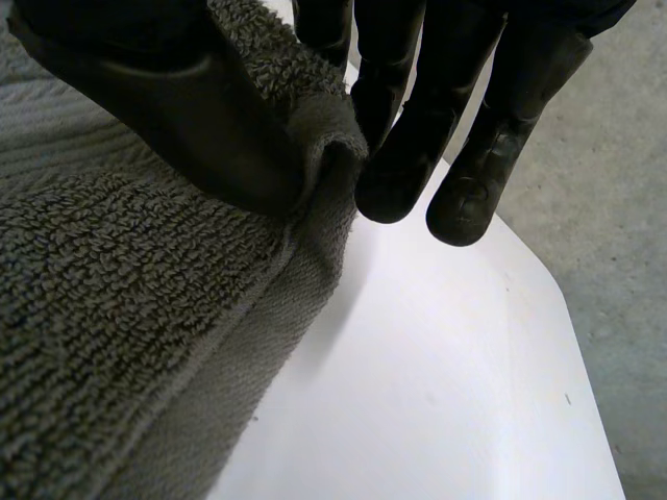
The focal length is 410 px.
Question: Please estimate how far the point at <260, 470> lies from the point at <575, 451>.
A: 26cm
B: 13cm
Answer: A

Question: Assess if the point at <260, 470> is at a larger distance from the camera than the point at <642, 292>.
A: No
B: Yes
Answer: A

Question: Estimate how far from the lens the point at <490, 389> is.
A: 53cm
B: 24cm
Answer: B

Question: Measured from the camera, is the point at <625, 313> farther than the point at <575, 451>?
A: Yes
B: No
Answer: A

